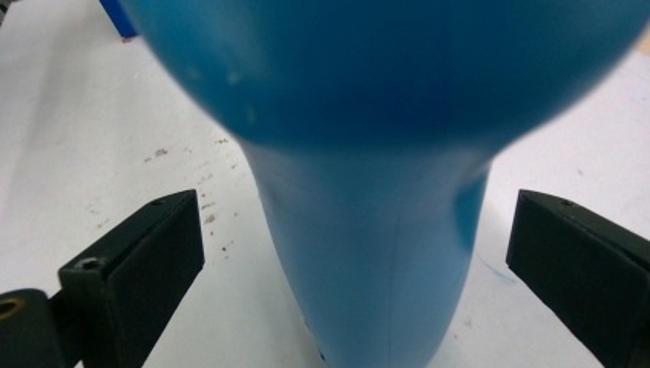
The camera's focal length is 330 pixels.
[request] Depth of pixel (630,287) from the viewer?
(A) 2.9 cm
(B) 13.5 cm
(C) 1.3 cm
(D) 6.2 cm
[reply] (D) 6.2 cm
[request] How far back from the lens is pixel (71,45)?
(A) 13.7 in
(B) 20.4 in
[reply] (A) 13.7 in
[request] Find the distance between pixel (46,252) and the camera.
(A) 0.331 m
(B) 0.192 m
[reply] (B) 0.192 m
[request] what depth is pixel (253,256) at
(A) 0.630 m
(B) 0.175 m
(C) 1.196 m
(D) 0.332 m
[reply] (B) 0.175 m
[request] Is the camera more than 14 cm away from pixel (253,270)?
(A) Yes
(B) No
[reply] (A) Yes
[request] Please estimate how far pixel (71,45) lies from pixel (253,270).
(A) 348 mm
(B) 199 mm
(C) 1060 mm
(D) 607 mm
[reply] (A) 348 mm
